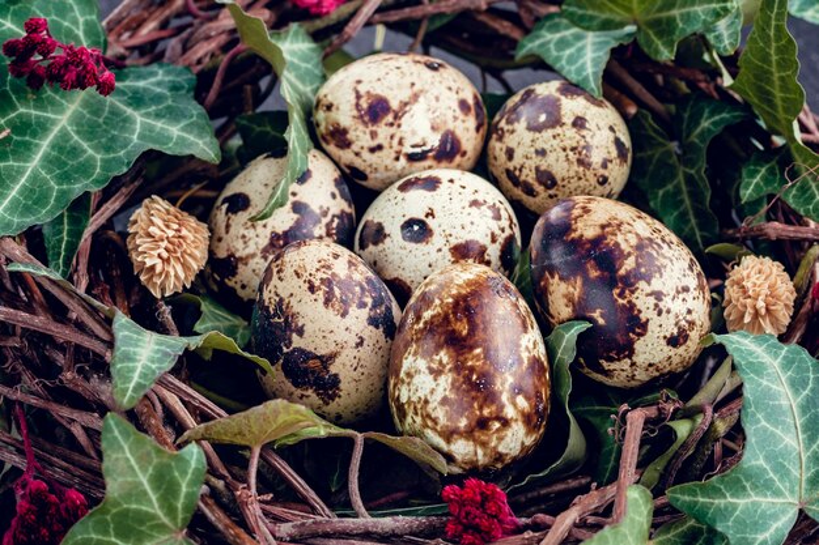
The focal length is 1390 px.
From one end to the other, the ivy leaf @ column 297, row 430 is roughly 4 centimetres.
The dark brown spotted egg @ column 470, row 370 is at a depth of 22 centimetres.
